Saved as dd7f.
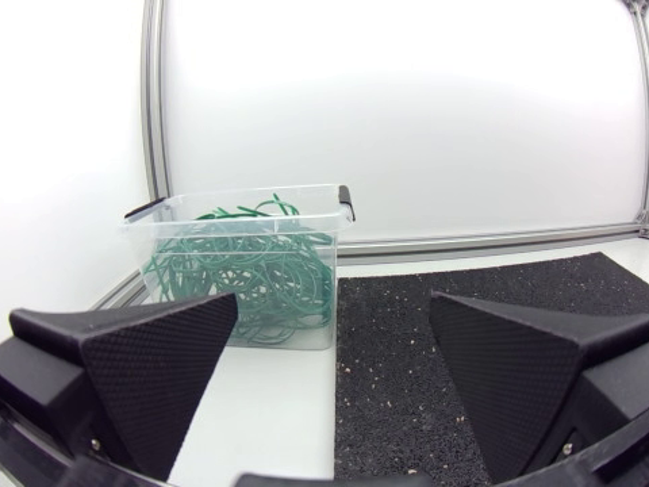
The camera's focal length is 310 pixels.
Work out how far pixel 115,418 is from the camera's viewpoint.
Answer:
The camera is 45 mm from pixel 115,418.
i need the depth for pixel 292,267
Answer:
Approximately 318 mm.
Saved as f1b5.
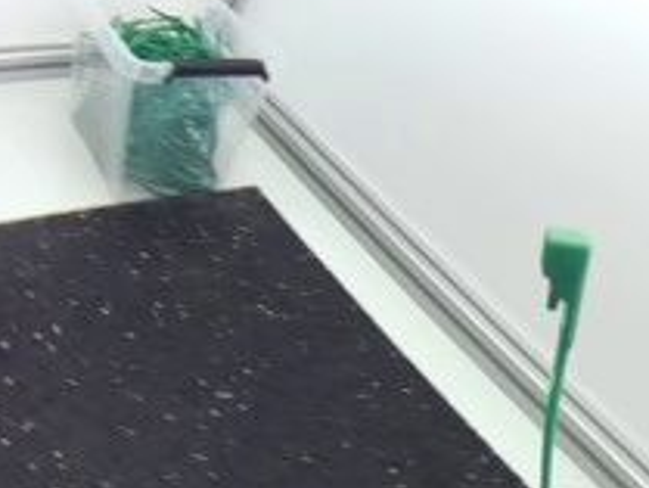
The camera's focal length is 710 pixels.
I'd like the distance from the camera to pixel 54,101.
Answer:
Looks like 919 mm.
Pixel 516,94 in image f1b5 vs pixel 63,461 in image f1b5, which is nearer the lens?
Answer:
Pretty sure it's pixel 63,461 in image f1b5.
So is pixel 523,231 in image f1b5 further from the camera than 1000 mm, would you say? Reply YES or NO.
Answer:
NO.
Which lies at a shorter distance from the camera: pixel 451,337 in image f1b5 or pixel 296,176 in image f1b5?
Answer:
Pixel 451,337 in image f1b5 is closer to the camera.
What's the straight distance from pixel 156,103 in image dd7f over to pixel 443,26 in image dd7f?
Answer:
Approximately 609 mm.
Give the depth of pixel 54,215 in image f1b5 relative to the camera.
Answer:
700 mm, roughly.
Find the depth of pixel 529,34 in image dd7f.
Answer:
Roughly 451 mm.
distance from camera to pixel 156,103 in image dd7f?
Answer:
Estimated at 512 mm.
